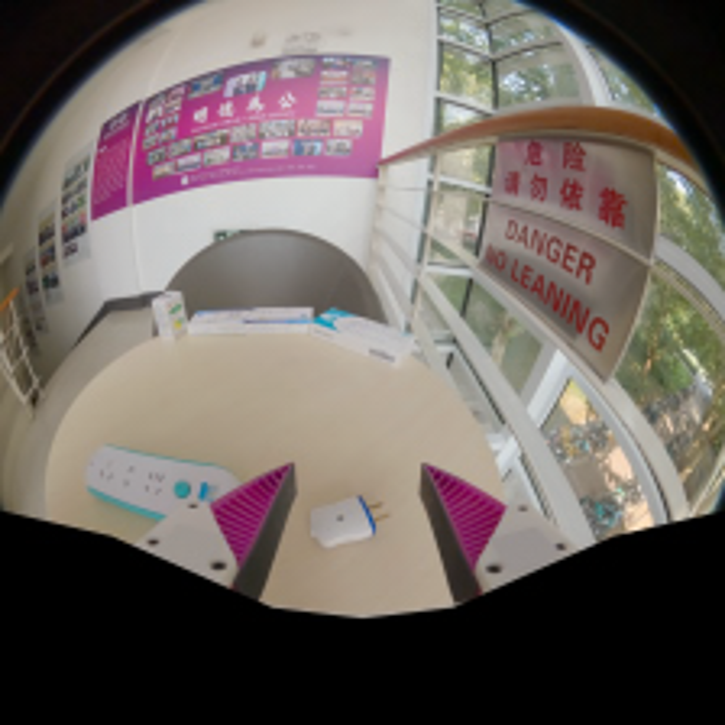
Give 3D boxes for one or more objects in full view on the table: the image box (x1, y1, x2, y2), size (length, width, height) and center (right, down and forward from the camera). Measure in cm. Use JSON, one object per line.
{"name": "white power adapter", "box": [311, 495, 388, 547], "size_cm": [5.6, 3.7, 1.8], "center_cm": [-1.4, 13.1, 20.5]}

